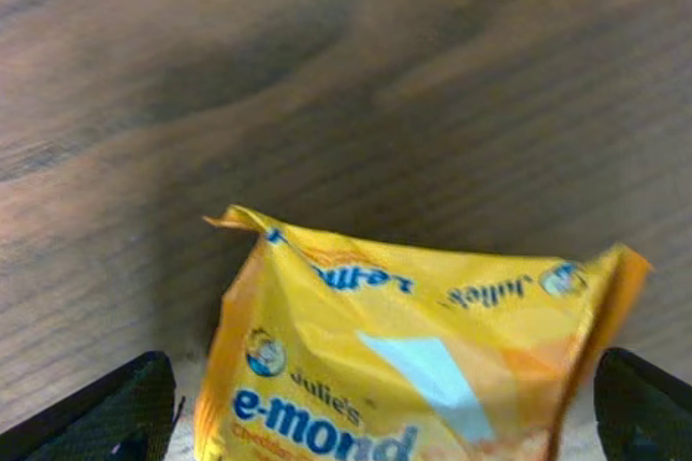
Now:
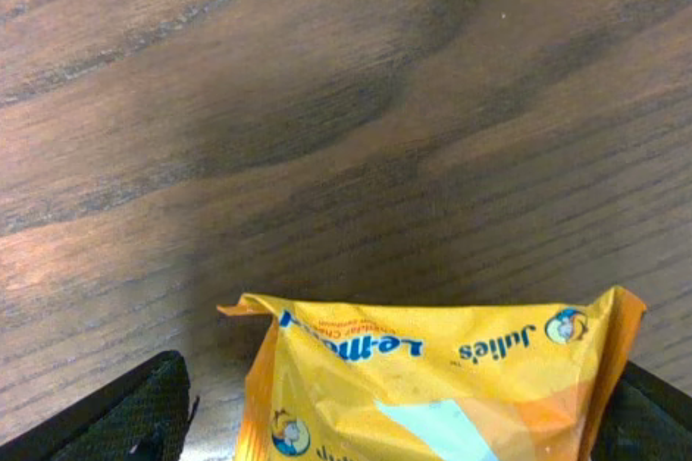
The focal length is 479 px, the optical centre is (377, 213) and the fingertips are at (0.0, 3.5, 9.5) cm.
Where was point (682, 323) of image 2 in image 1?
[659, 246]
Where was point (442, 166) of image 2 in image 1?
[399, 96]
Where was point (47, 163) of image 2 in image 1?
out of view
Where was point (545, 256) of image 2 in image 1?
[513, 183]
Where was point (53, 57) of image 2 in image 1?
out of view
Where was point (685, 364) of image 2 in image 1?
[662, 287]
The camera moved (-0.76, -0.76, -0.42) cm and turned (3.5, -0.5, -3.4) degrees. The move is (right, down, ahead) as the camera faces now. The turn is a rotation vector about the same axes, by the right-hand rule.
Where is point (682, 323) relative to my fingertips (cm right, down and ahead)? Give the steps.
In image 1: (659, 246)
Lens distortion: small
Without the rotation = (659, 246) rotated by (-3.5, 0.5, 3.4) degrees = (663, 293)
Shift in y = 293 - 323 = -30 px
Pixels from centre = 293 - 213 = 80 px
Depth = (focal length * move down - pixels from centre * move ahead) / shift = (479 * (-0.76) - 80 * (-0.42)) / (-30) = (-364.04 - (-33.6)) / (-30) = -330.44 / (-30) = 11.0 cm
Right of the camera = (x - centre x) * depth / focal length = (682 - 377) * 11.0 / 479 = 7.0 cm
Down from the camera = (y - centre y) * depth / focal length = (323 - 213) * 11.0 / 479 = 2.5 cm
From the fingertips = (right, down, depth) - fingertips = (7.0, 2.5, 11.0) - (0.0, 3.5, 9.5) = (7.0, -1.0, 1.5) cm
Between the fingers? no
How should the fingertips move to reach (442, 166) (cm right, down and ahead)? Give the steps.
In image 1: (399, 96)
Lens distortion: small
Without the rotation = (399, 96) rotated by (-3.5, 0.5, 3.4) degrees = (409, 128)
Shift in y = 128 - 166 = -38 px
Pixels from centre = 128 - 213 = -85 px
Depth = (focal length * move down - pixels from centre * move ahead) / shift = (479 * (-0.76) - (-85) * (-0.42)) / (-38) = (-364.04 - 35.7) / (-38) = -399.74 / (-38) = 10.5 cm
Right of the camera = (x - centre x) * depth / focal length = (442 - 377) * 10.5 / 479 = 1.4 cm
Down from the camera = (y - centre y) * depth / focal length = (166 - 213) * 10.5 / 479 = -1.0 cm
From the fingertips = (right, down, depth) - fingertips = (1.4, -1.0, 10.5) - (0.0, 3.5, 9.5) = (1.4, -4.5, 1.0) cm
Between the fingers? no
